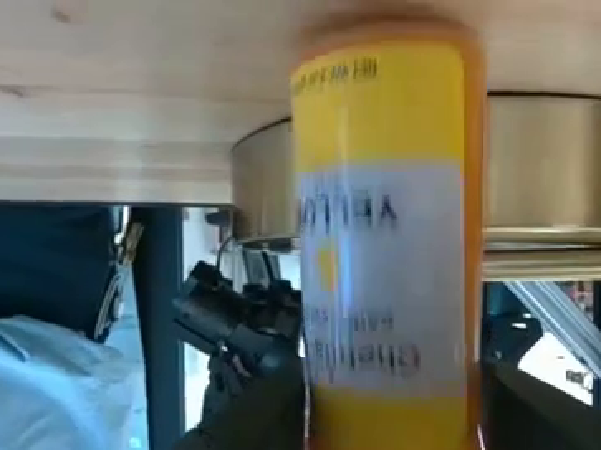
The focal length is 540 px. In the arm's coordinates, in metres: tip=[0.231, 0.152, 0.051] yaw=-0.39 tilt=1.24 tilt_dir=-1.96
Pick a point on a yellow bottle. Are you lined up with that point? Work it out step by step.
Yellow bottle: pixel (384, 248)
Where the gripper would land if lowered vertically: (405, 70)
Gap right in the picture ~ -0.005 m
Gap up in the picture ~ 0.022 m (measured in the arm's xy plane; from this camera angle, the point appears below the landing spot)
Picture right, in the arm's axes = (cos(yaw), sin(yaw)) = (cos(-0.39), sin(-0.39)) = (0.925, -0.380)
Picture up, in the arm's axes = (-sin(yaw), cos(yaw)) = (0.380, 0.925)
Move = gap right * picture right + gap up * picture up = -0.005 * (0.925, -0.380) + 0.022 * (0.380, 0.925) = (0.004, 0.022) m
Goal = tip + move = (0.231, 0.152) + (0.004, 0.022) = (0.235, 0.174) m
Distance to move = sqrt(0.004**2 + 0.022**2) = 0.022 m
Lined up (within 0.02 m)? 0.022 >= 0.02, so no
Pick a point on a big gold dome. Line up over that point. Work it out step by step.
Big gold dome: pixel (570, 166)
Where the gripper would land if lowered vertically: (405, 70)
Gap right in the picture ~ 0.040 m
Gap up in the picture ~ -0.015 m
Picture right, in the arm's axes = (cos(yaw), sin(yaw)) = (cos(-0.39), sin(-0.39)) = (0.925, -0.380)
Picture up, in the arm's axes = (-sin(yaw), cos(yaw)) = (0.380, 0.925)
Move = gap right * picture right + gap up * picture up = 0.040 * (0.925, -0.380) + (-0.015) * (0.380, 0.925) = (0.031, -0.029) m
Goal = tip + move = (0.231, 0.152) + (0.031, -0.029) = (0.262, 0.123) m
Distance to move = sqrt(0.031**2 + (-0.029)**2) = 0.042 m
Lined up to begin with (within 0.02 m)? 0.042 >= 0.02, so no
